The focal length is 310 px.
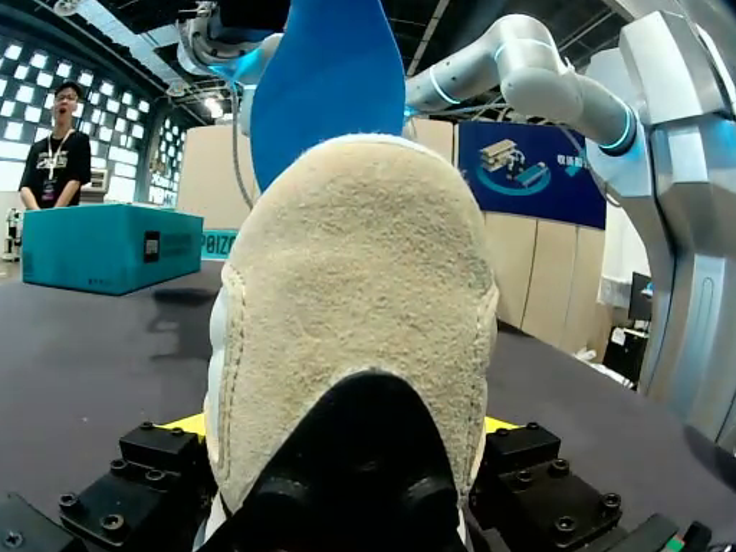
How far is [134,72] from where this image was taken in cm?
397.1

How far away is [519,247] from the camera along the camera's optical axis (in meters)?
2.264

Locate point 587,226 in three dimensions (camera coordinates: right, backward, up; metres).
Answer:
(1.383, -1.531, 0.330)

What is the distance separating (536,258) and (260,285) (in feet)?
8.582

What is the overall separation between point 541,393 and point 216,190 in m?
2.725

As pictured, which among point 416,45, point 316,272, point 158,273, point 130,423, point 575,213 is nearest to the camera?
point 316,272

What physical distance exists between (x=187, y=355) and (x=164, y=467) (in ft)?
0.634

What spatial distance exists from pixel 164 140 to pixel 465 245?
8.304 meters

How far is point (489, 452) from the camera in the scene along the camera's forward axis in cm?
7.0

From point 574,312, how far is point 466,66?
2552 mm

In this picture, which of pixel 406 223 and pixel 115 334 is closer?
pixel 406 223

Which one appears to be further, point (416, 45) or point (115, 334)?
point (416, 45)

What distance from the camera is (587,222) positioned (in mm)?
1529

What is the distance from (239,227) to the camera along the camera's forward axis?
94.93 inches

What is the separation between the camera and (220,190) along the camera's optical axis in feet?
7.720

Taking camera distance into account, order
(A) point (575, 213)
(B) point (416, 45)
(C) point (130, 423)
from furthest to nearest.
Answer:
(B) point (416, 45), (A) point (575, 213), (C) point (130, 423)

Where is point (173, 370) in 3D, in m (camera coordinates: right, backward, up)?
(-0.143, -0.183, -0.068)

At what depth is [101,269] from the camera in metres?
0.330

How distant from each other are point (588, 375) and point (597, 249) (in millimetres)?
2710

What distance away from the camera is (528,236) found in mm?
2250

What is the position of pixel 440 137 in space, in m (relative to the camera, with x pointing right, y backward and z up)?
(0.557, -2.073, 1.040)

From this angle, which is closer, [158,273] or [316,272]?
[316,272]

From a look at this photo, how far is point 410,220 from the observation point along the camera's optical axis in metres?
0.063
